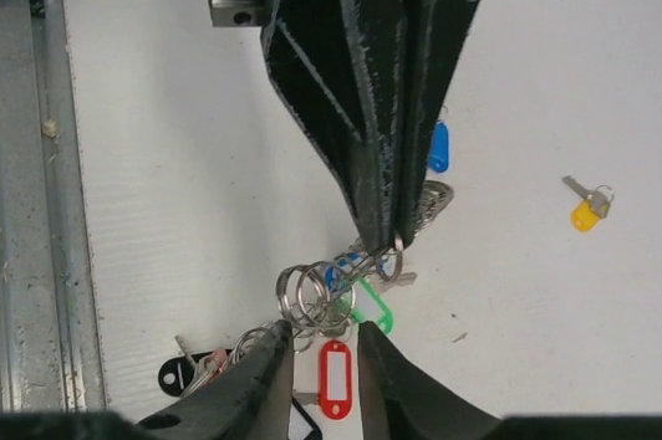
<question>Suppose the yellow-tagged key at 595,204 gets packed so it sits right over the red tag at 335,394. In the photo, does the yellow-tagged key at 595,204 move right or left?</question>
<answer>left</answer>
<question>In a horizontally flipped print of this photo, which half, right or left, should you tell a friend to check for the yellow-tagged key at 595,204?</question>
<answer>left</answer>
